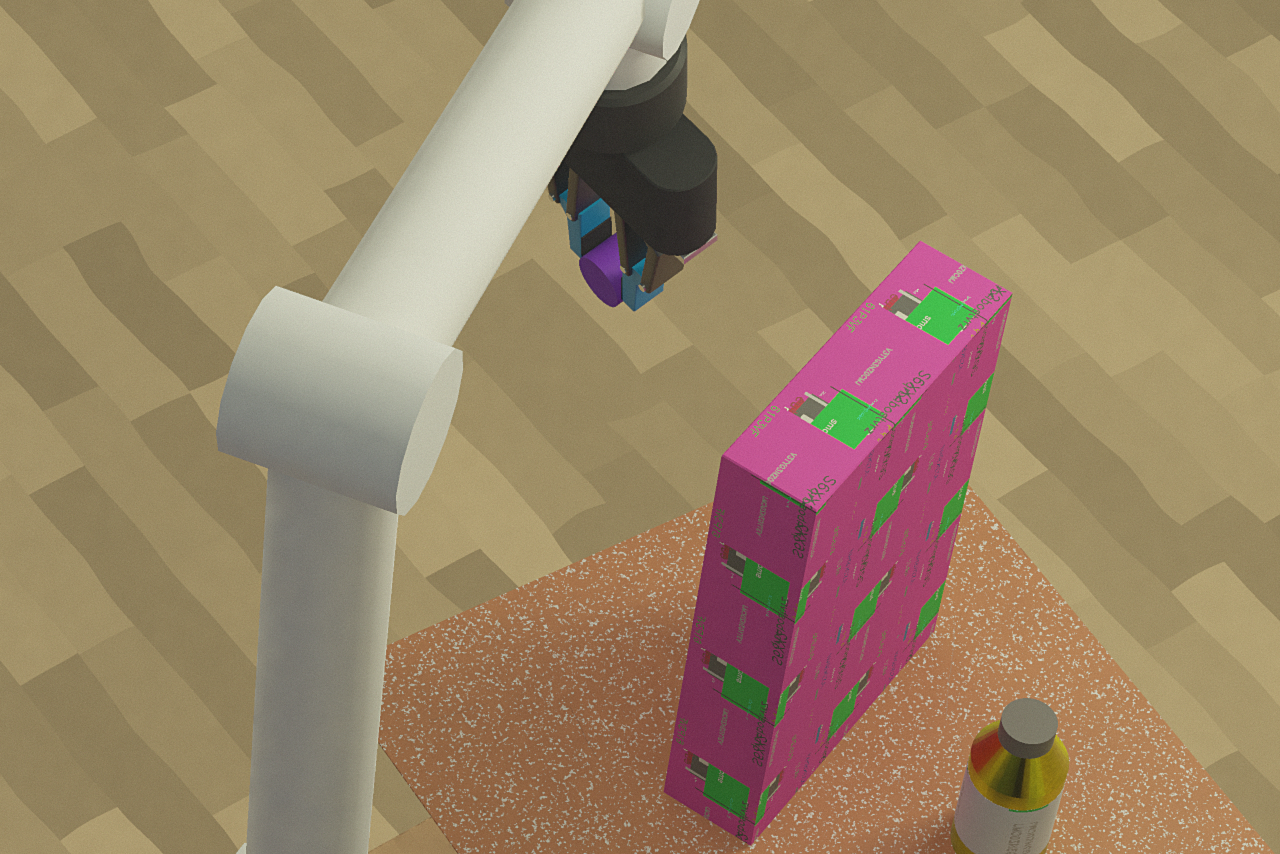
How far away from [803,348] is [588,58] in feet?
4.817

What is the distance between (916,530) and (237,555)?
1042 mm

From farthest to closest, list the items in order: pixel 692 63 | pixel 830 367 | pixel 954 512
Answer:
pixel 692 63
pixel 954 512
pixel 830 367

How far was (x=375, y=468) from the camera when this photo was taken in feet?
6.963

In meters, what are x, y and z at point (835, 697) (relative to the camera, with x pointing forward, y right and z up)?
(2.718, 0.105, -0.145)

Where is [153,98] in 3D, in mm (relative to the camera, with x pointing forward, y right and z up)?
(3910, -374, 253)

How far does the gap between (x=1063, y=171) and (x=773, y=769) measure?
135.1 cm

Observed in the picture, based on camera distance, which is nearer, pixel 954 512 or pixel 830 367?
pixel 830 367

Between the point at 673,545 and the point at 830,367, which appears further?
the point at 673,545

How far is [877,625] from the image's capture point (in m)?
2.717

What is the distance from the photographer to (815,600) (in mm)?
2586

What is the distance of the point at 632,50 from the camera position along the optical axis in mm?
2476

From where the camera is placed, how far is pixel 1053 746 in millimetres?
2672

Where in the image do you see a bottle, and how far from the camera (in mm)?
(1012, 783), 2668 mm

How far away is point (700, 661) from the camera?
264.4cm

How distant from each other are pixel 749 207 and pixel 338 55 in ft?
1.136

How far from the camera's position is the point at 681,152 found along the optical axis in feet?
8.335

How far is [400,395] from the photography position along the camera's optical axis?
2.117m
